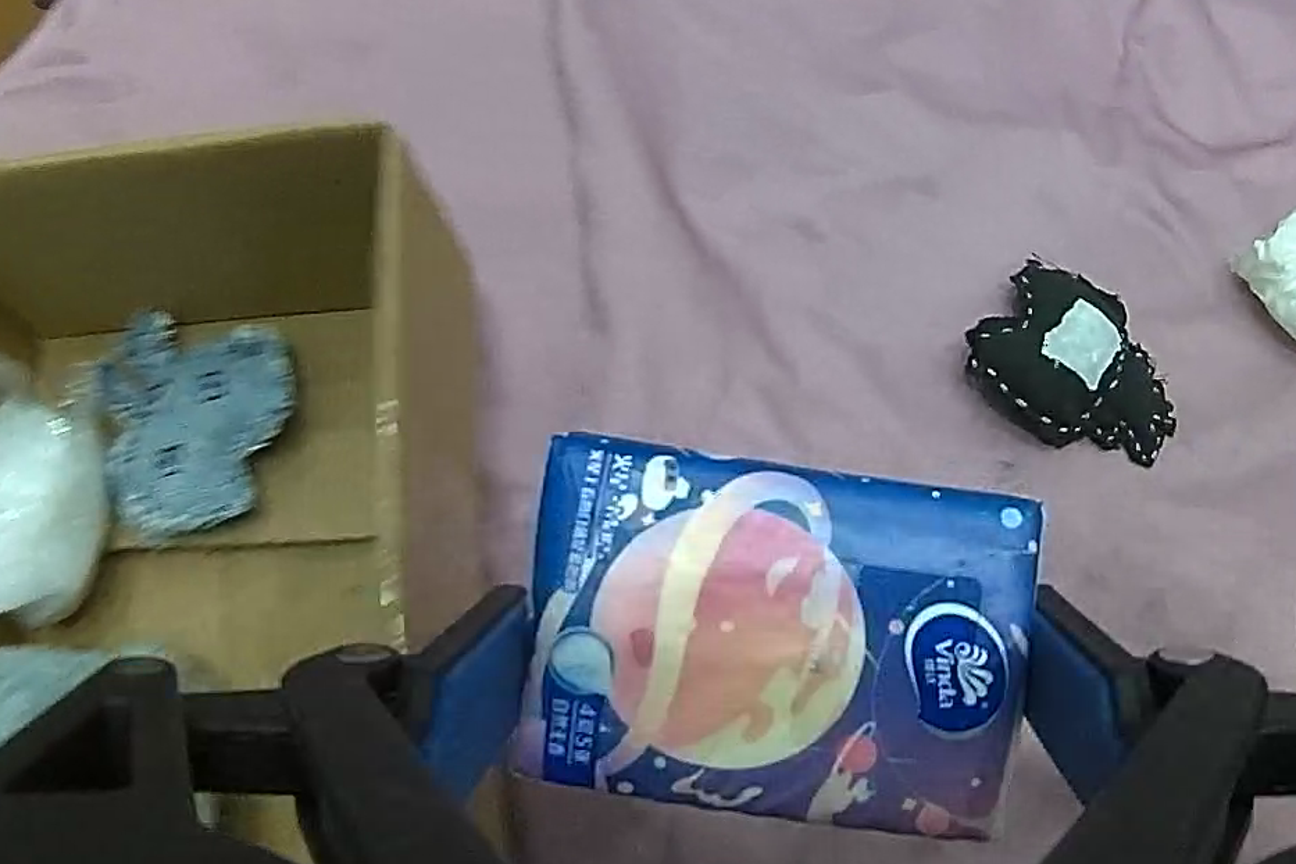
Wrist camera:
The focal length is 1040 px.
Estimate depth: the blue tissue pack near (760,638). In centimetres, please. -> 13.1 centimetres, roughly.
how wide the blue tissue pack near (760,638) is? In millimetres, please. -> Around 47 millimetres across.
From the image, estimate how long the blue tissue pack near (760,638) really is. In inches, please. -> around 2.6 inches
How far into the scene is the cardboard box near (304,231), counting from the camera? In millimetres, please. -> Maybe 246 millimetres.
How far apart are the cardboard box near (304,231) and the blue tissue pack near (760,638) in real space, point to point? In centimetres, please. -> It comes to 18.0 centimetres.
